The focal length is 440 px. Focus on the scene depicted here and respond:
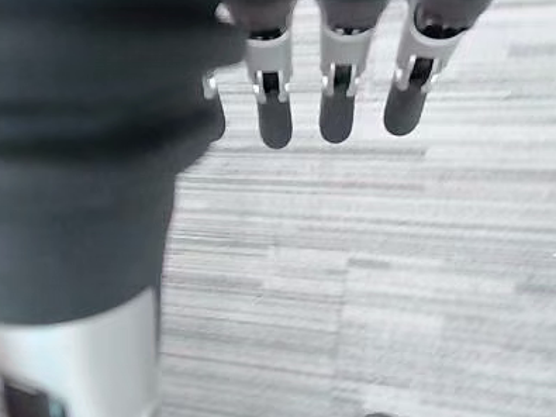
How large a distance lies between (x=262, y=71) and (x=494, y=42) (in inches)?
29.02

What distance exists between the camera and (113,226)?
0.061 meters

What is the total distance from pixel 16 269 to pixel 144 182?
2.1 cm

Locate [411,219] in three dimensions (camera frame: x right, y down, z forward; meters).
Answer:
(0.188, 0.017, 0.641)

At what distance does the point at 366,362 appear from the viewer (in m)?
0.558

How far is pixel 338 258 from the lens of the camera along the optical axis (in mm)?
627

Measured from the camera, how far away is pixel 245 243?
2.151 ft

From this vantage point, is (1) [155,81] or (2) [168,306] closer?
(1) [155,81]

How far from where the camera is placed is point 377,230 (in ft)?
2.101

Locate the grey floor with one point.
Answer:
[500,283]

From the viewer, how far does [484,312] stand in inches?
22.47

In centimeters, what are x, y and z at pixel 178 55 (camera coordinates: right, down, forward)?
(-1.3, -1.9, 5.7)

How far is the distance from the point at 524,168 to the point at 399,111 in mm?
565

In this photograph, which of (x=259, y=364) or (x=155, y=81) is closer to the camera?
(x=155, y=81)

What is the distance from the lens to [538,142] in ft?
2.210

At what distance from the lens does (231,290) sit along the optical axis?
62.3 centimetres

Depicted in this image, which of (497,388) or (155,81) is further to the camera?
(497,388)

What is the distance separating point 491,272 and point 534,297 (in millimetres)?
56
